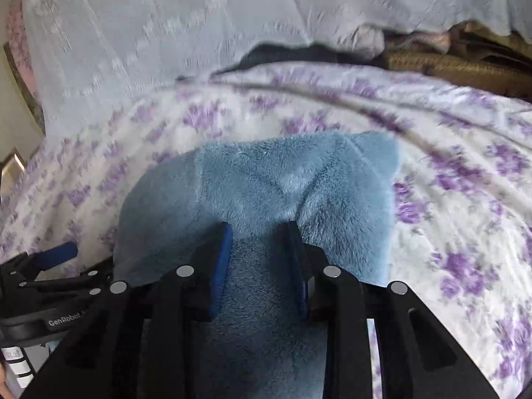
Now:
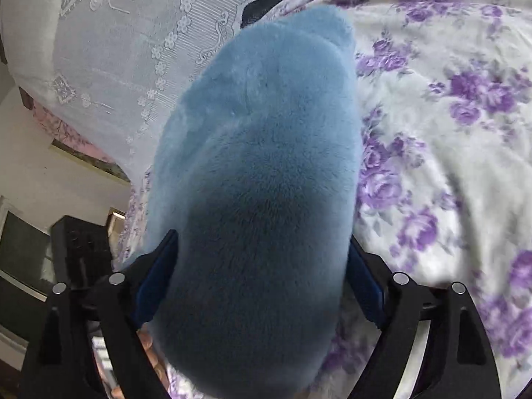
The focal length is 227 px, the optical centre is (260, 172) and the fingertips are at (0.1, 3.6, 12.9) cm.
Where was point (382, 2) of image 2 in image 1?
[416, 145]
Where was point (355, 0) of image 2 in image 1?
[392, 126]
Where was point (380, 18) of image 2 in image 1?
[412, 163]
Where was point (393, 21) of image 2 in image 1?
[422, 173]
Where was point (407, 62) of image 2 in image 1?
[419, 220]
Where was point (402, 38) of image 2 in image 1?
[423, 194]
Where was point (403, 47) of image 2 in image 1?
[420, 203]
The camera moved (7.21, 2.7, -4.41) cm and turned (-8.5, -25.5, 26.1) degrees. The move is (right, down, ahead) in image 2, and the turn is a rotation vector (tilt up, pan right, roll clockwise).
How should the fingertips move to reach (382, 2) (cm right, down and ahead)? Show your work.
Same point in image 1: (416, 145)
Lens distortion: noticeable, but triangulation still works here
Corrected for the turn = (416, 145) rotated by (8.5, 25.5, -26.1) degrees = (603, -66)
Parallax in x = 603 - 382 = 221 px
Pixels from centre = 603 - 260 = 343 px
Depth = (focal length × move right - pixels from centre × move ahead) / parallax = (227 × 7.21 - 343 × (-4.41)) / 221 = (1636.67 - (-1512.63)) / 221 = 3149.3 / 221 = 14.3 cm
Right of the camera ≈ 11.4 cm
Down from the camera ≈ -15.9 cm
Offset = (right, down, depth) - fingertips = (11.4, -15.9, 14.3) - (0.1, 3.6, 12.9) = (11.3, -19.5, 1.4) cm
If I closed now, would that point be between the fingertips? no
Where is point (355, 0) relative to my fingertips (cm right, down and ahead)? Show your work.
Same point in image 1: (392, 126)
Lens distortion: noticeable, but triangulation still works here
Corrected for the turn = (392, 126) rotated by (8.5, 25.5, -26.1) degrees = (534, -62)
Parallax in x = 534 - 355 = 179 px
Pixels from centre = 534 - 260 = 274 px
Depth = (focal length × move right - pixels from centre × move ahead) / parallax = (227 × 7.21 - 274 × (-4.41)) / 179 = (1636.67 - (-1208.34)) / 179 = 2845.01 / 179 = 15.9 cm
Right of the camera ≈ 9.3 cm
Down from the camera ≈ -16.7 cm
Offset = (right, down, depth) - fingertips = (9.3, -16.7, 15.9) - (0.1, 3.6, 12.9) = (9.2, -20.3, 3.0) cm
If I closed now, would that point be between the fingertips? no
